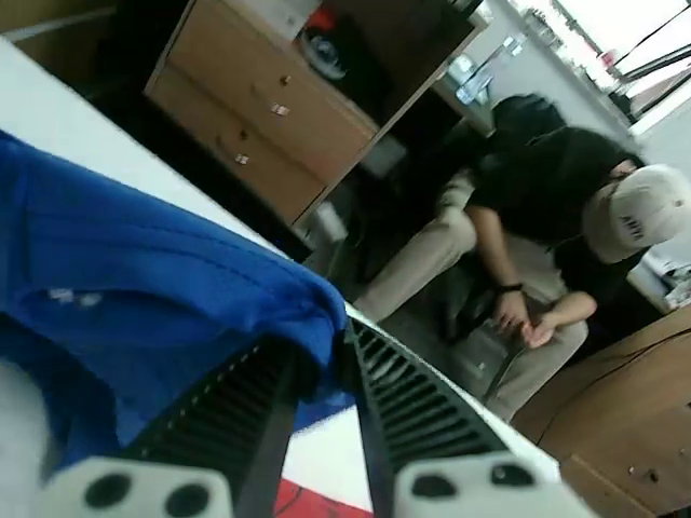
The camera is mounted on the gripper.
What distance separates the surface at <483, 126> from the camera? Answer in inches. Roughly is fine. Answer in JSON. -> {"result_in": 61}
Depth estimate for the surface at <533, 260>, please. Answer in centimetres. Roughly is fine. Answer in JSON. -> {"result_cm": 155}
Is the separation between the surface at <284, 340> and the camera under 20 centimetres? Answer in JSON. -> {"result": true}
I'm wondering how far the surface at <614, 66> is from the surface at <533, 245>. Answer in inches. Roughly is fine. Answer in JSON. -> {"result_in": 44}
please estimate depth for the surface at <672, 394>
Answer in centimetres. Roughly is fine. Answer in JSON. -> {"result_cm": 137}
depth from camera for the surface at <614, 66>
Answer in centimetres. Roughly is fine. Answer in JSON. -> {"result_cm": 212}
